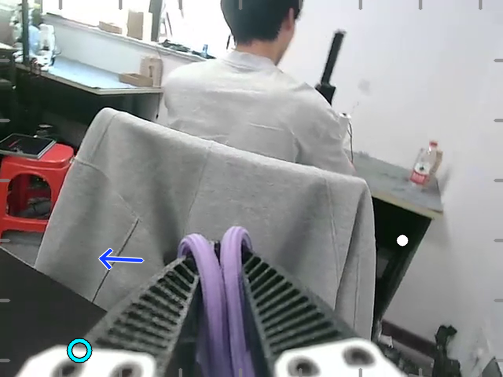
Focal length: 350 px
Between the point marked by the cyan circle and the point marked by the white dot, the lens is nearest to the point marked by the cyan circle.
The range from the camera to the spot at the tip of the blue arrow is 0.6m.
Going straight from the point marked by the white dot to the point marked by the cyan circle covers 1.7m.
